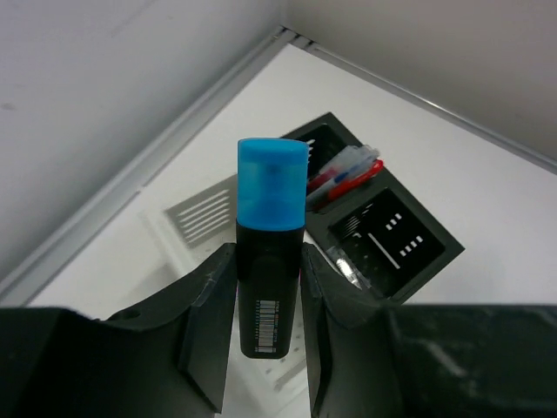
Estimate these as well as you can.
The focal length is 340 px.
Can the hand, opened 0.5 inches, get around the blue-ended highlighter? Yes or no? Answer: No.
